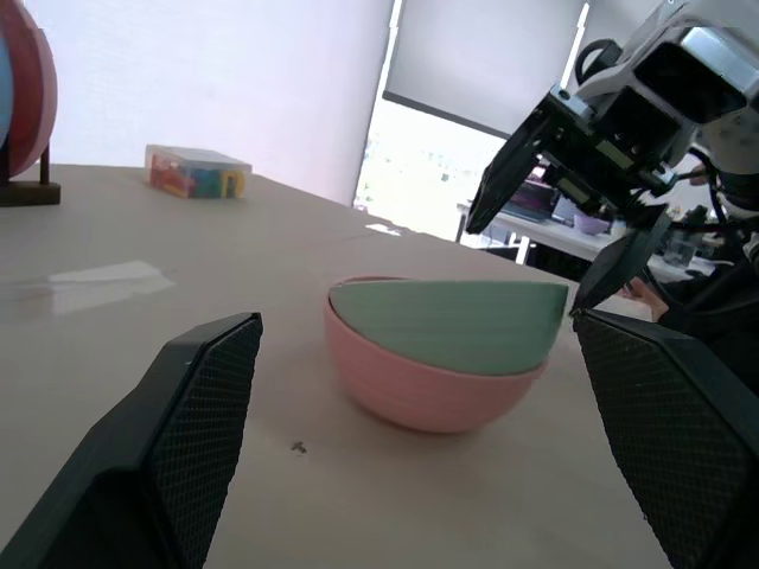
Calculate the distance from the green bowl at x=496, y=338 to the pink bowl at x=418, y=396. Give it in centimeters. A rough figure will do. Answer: I get 5 cm.
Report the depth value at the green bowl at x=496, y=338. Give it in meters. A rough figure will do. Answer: 0.22 m or so.
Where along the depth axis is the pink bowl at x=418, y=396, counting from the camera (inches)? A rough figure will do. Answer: Somewhere near 9 in.
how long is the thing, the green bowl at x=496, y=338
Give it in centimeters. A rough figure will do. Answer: Maybe 10 cm.
